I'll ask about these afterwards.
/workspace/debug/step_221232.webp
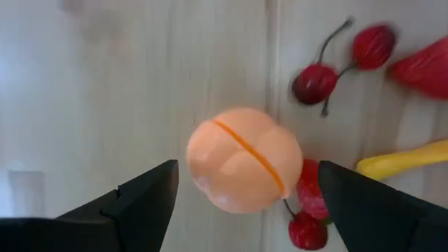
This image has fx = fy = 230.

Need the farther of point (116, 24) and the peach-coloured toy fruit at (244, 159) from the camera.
Point (116, 24)

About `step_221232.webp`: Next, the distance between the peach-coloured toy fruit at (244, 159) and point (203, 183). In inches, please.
0.9 inches

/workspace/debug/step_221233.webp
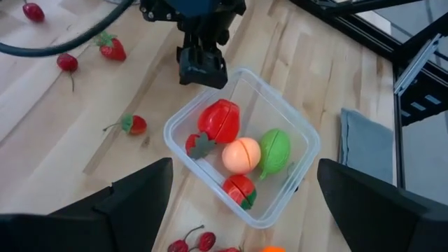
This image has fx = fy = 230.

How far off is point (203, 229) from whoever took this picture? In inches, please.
11.5 inches

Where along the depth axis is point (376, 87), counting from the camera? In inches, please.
20.9 inches

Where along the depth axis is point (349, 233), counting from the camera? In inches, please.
3.3 inches

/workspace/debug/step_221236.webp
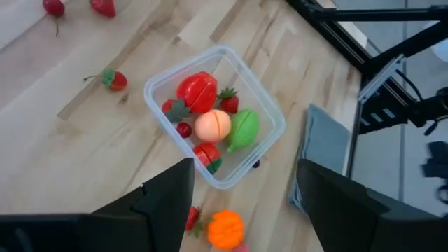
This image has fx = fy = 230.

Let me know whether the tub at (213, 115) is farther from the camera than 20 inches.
No

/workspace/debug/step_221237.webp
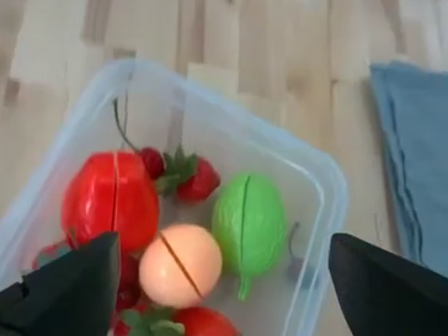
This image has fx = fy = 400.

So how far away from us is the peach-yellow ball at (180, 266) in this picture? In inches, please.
8.5 inches

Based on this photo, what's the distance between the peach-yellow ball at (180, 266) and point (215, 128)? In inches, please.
5.2 inches

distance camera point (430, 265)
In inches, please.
12.4 inches

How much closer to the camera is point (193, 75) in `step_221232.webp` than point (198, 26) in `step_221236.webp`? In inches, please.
11.4 inches

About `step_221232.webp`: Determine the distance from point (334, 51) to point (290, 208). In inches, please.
3.9 inches

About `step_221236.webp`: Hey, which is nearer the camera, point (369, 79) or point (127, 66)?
Point (127, 66)

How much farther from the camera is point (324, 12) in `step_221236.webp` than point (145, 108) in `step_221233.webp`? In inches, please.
9.8 inches

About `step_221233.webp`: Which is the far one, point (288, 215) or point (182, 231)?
Point (288, 215)

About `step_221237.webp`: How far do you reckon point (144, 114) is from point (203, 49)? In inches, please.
3.2 inches

